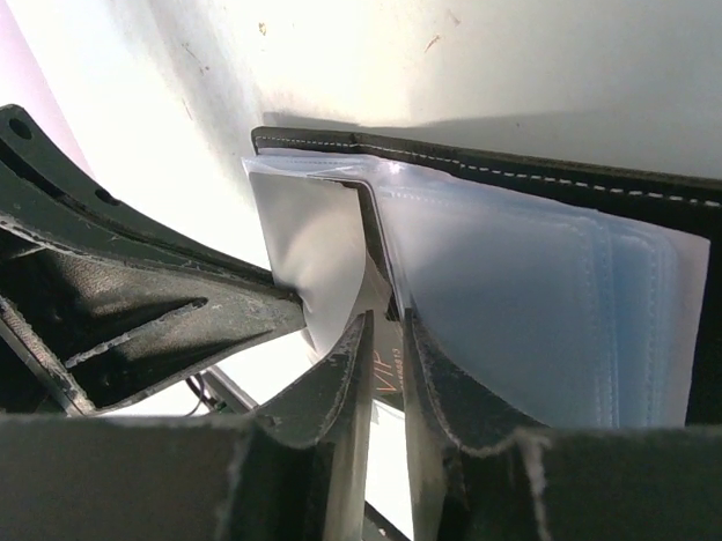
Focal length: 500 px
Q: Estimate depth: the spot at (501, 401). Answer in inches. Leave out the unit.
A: 3.3
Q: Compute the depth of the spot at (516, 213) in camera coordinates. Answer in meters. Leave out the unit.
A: 0.096
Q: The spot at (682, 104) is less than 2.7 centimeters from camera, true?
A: Nope
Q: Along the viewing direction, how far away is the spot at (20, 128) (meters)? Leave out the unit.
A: 0.170
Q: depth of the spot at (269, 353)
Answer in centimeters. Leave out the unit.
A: 33.0
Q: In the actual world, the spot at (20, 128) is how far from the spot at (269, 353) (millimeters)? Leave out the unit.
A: 196
